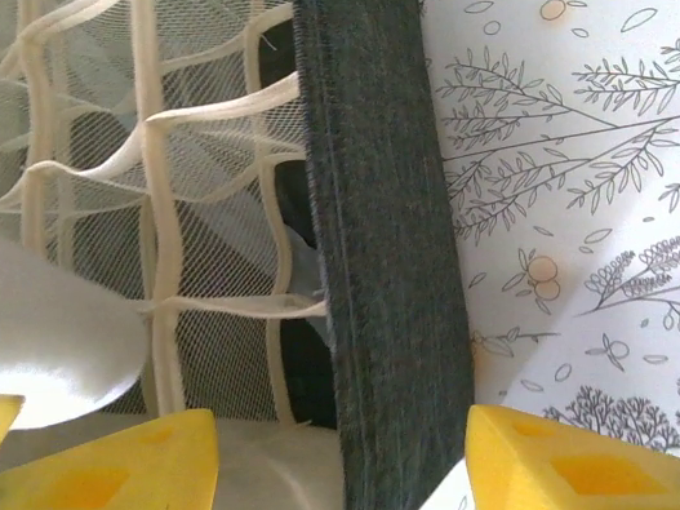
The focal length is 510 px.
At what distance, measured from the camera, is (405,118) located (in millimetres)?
158

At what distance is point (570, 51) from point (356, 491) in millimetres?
168

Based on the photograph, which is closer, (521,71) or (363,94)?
(363,94)

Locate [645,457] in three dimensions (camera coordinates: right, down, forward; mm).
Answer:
(42, 28, 70)

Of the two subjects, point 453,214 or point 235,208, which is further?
point 235,208

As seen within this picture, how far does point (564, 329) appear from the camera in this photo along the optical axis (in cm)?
18.3

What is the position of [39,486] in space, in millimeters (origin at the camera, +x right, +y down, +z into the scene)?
(-40, 30, 66)

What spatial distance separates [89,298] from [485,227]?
0.467 feet

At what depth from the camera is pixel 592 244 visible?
0.179m

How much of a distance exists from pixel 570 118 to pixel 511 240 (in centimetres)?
5.0

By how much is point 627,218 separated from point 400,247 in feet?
0.294

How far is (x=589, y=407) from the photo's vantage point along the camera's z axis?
17.9cm

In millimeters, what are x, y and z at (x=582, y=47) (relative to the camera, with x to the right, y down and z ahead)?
(89, -76, 181)

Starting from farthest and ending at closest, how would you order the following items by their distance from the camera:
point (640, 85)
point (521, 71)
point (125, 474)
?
point (521, 71), point (640, 85), point (125, 474)

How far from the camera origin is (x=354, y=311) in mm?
112

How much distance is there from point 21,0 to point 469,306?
0.771 ft

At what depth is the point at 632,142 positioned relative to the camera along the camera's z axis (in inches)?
6.80

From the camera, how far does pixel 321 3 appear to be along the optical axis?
120mm

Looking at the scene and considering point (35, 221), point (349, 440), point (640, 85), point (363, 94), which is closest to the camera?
point (349, 440)

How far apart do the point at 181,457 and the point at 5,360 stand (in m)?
0.052

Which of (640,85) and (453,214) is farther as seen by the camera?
(453,214)

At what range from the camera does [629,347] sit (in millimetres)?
173

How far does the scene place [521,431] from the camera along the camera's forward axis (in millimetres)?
79
